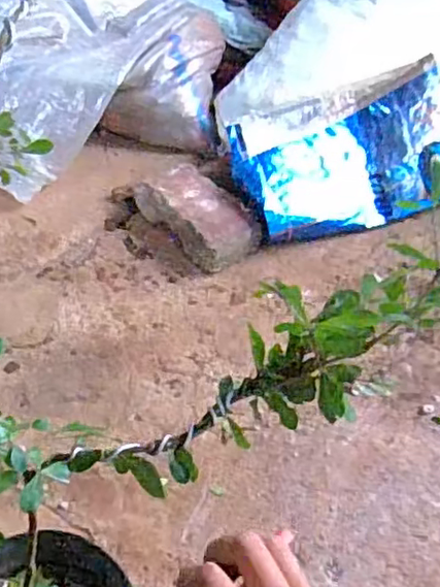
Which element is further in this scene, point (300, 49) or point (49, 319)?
point (300, 49)

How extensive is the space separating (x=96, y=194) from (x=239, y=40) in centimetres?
49.8

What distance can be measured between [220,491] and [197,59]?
795 mm

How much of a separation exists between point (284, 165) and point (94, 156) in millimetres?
395

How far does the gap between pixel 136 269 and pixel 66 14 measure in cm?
54.3

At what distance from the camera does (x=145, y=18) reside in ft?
3.99

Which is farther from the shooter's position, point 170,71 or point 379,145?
point 170,71

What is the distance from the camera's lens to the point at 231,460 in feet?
2.38

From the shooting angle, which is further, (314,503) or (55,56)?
(55,56)

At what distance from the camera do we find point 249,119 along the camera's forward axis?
1014 millimetres

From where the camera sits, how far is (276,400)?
13.89 inches

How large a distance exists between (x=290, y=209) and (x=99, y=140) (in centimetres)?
43.9

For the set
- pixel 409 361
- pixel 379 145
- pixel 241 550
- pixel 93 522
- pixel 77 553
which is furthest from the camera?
pixel 379 145

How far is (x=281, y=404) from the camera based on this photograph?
1.154 ft

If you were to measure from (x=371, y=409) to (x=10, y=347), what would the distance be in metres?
0.47

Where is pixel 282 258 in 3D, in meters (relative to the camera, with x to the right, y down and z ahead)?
(0.094, -0.054, 0.973)

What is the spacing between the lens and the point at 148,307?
89.5cm

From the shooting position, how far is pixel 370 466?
0.72 metres

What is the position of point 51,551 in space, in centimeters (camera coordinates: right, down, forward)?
(-14.2, 21.6, 54.3)

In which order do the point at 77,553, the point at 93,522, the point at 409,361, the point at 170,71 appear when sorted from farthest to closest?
1. the point at 170,71
2. the point at 409,361
3. the point at 93,522
4. the point at 77,553

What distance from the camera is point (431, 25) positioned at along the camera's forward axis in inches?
40.47

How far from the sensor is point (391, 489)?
709 millimetres

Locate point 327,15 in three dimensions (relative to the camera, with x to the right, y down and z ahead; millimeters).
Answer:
(181, -470, 1067)
